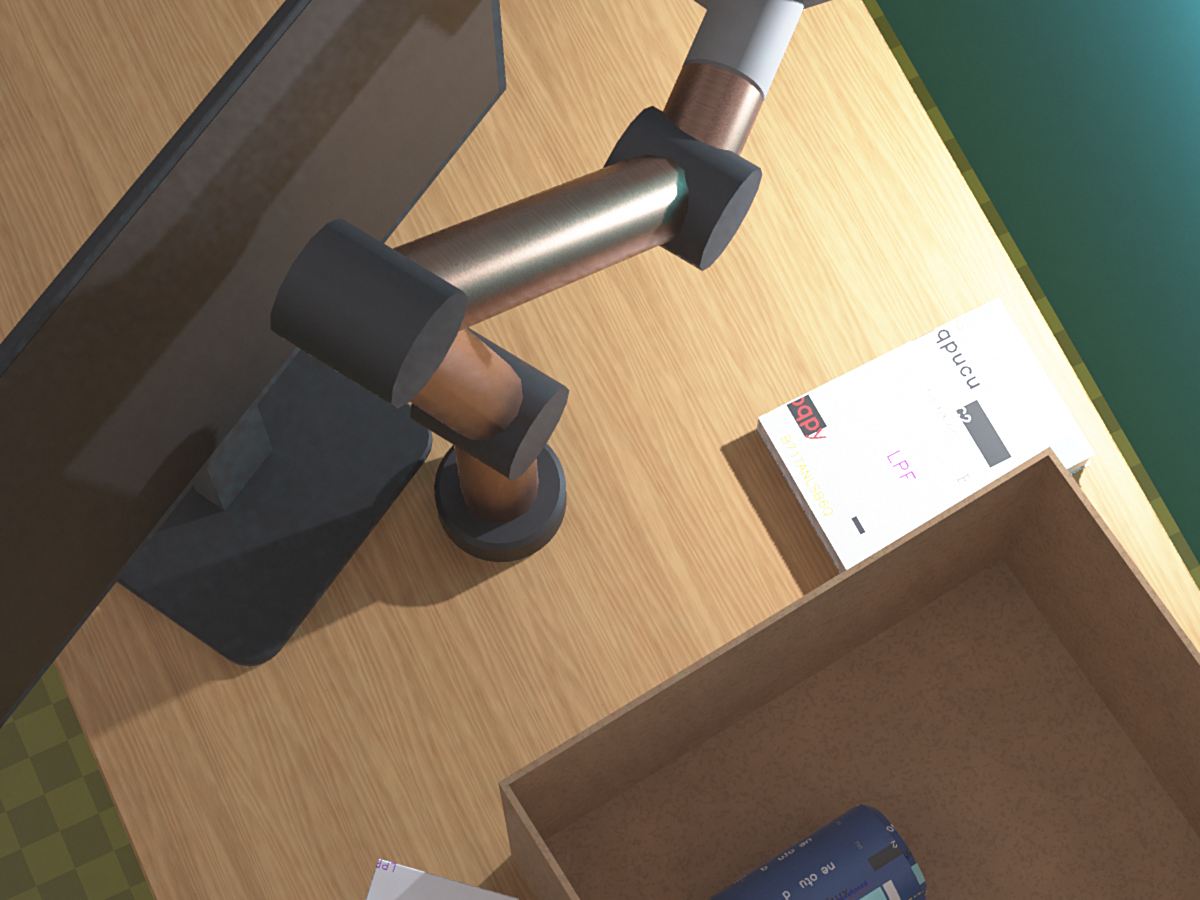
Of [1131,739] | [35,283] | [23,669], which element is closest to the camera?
[23,669]

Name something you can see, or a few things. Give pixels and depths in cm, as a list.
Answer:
- monitor (200, 349): 167.5 cm

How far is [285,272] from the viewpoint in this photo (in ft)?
5.667

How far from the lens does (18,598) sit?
164.9 cm

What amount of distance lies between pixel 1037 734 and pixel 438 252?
2.141 ft

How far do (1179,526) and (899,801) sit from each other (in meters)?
0.910

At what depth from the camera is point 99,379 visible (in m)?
1.563

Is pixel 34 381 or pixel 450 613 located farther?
pixel 450 613

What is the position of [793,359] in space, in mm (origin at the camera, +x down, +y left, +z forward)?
(-64, -138, 1975)

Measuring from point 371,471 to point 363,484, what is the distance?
0.011 m

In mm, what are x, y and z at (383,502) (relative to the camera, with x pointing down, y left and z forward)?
(37, 151, 1930)

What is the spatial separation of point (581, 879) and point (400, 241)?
483mm

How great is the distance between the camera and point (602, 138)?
6.671 feet

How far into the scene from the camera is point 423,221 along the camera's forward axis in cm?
201.2

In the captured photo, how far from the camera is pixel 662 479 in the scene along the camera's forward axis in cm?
194.5

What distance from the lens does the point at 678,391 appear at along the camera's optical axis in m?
1.967

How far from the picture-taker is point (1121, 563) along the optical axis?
5.583 feet

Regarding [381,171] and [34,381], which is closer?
[34,381]
